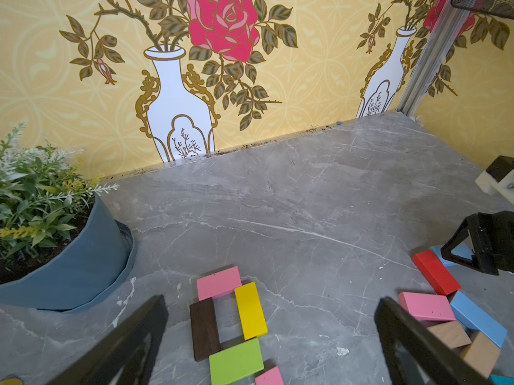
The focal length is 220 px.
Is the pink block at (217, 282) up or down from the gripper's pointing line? Move the gripper down.
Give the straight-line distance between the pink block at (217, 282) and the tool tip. It's 233 millimeters.
